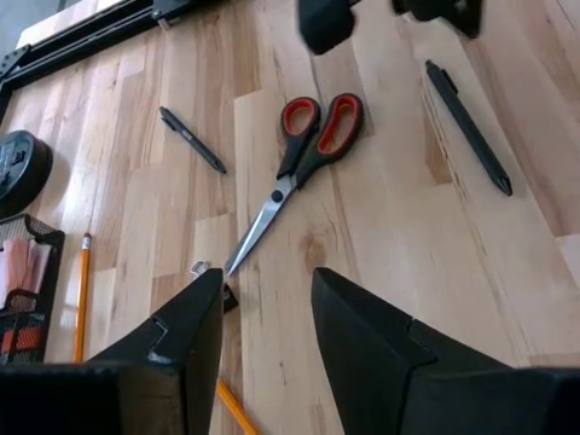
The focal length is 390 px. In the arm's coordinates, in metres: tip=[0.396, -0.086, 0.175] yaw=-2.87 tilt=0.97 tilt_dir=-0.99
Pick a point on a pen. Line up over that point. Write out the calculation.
Pen: pixel (439, 76)
Going straight down, the gripper lands at: (372, 387)
Offset right in the picture ≈ 0.101 m
Offset up in the picture ≈ 0.242 m
Picture right, in the arm's axes = (cos(yaw), sin(yaw)) = (cos(-2.87), sin(-2.87)) = (-0.963, -0.268)
Picture up, in the arm's axes = (-sin(yaw), cos(yaw)) = (0.268, -0.963)
Move = offset right * picture right + offset up * picture up = 0.101 * (-0.963, -0.268) + 0.242 * (0.268, -0.963) = (-0.032, -0.260) m
New position = tip + move = (0.396, -0.086) + (-0.032, -0.260) = (0.364, -0.346) m
Distance to move = sqrt((-0.032)^2 + (-0.260)^2) = 0.262 m
Lined up before moving (within 0.02 m)? 0.262 >= 0.02, so no
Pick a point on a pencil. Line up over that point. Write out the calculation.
Pencil: pixel (87, 236)
Going straight down, the gripper lands at: (372, 387)
Offset right in the picture ≈ -0.268 m
Offset up in the picture ≈ 0.166 m
Picture right, in the arm's axes = (cos(yaw), sin(yaw)) = (cos(-2.87), sin(-2.87)) = (-0.963, -0.268)
Picture up, in the arm's axes = (-sin(yaw), cos(yaw)) = (0.268, -0.963)
Move = offset right * picture right + offset up * picture up = -0.268 * (-0.963, -0.268) + 0.166 * (0.268, -0.963) = (0.303, -0.088) m
New position = tip + move = (0.396, -0.086) + (0.303, -0.088) = (0.699, -0.174) m
Distance to move = sqrt(0.303^2 + (-0.088)^2) = 0.316 m
Lined up before moving (within 0.02 m)? 0.316 >= 0.02, so no
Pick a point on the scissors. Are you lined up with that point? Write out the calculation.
Scissors: pixel (305, 157)
Going straight down, the gripper lands at: (372, 387)
Offset right in the picture ≈ -0.024 m
Offset up in the picture ≈ 0.191 m
Picture right, in the arm's axes = (cos(yaw), sin(yaw)) = (cos(-2.87), sin(-2.87)) = (-0.963, -0.268)
Picture up, in the arm's axes = (-sin(yaw), cos(yaw)) = (0.268, -0.963)
Move = offset right * picture right + offset up * picture up = -0.024 * (-0.963, -0.268) + 0.191 * (0.268, -0.963) = (0.074, -0.178) m
New position = tip + move = (0.396, -0.086) + (0.074, -0.178) = (0.470, -0.264) m
Distance to move = sqrt(0.074^2 + (-0.178)^2) = 0.193 m
Lined up (within 0.02 m)? 0.193 >= 0.02, so no
